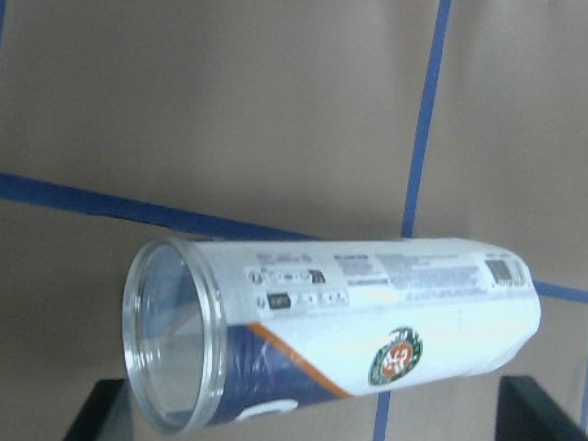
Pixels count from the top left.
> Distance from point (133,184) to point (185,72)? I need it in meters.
About 0.058 meters
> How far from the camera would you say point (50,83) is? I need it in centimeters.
About 24.3 centimeters
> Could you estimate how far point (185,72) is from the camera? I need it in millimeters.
About 280 millimeters
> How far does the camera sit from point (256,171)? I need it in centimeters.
About 30.5 centimeters
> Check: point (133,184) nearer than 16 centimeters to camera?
Nope
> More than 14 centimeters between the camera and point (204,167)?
Yep
